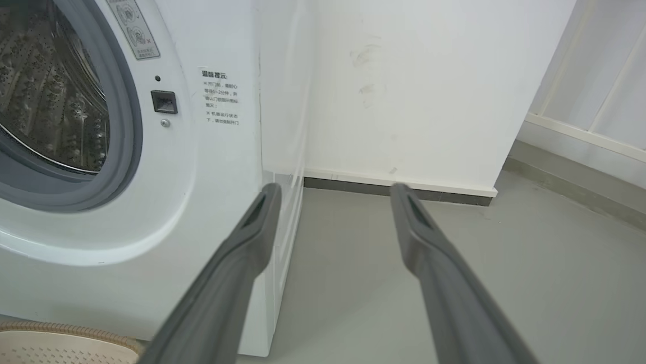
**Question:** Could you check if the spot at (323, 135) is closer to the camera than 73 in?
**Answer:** yes

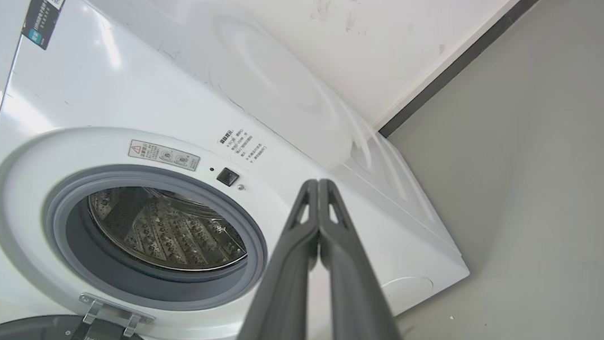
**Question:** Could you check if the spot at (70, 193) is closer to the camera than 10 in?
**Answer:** no

